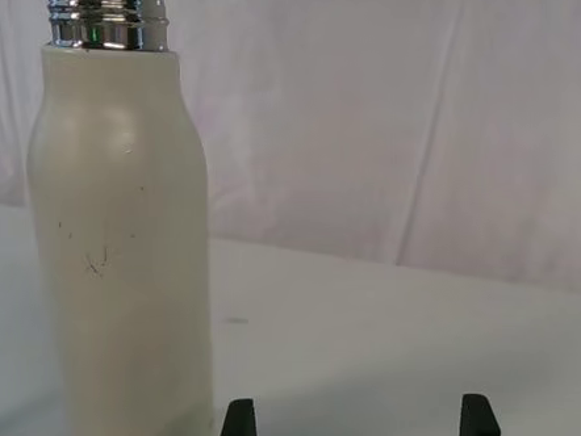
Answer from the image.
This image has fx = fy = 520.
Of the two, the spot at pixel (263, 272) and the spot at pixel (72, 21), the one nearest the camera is the spot at pixel (72, 21).
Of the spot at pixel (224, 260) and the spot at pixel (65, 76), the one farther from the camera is the spot at pixel (224, 260).
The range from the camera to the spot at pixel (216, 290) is 472 mm.
